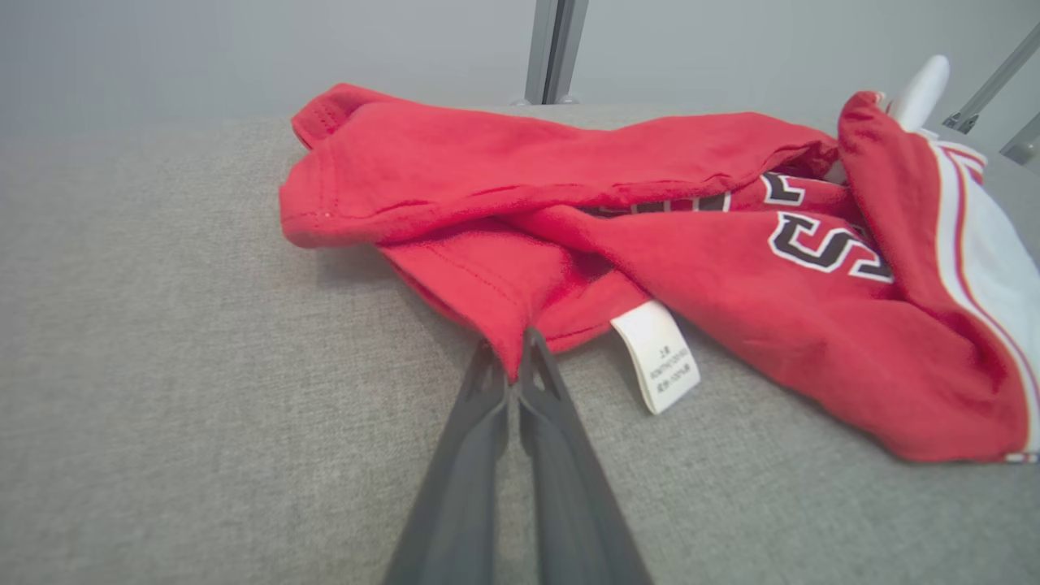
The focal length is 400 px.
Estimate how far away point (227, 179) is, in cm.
17.1
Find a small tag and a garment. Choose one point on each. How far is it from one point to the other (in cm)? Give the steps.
Small tag: at (662, 358), depth ≈ 12.3 cm
Garment: at (861, 283), depth ≈ 16.0 cm
Offset across the image ≈ 10.0 cm
Depth offset = 16.0 - 12.3 = 3.7 cm
Distance = √(offset across the image² + depth offset²) = √(10.0² + 3.7²) = 10.7 cm
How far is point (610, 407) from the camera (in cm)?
12.2
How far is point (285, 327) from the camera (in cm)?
12.4
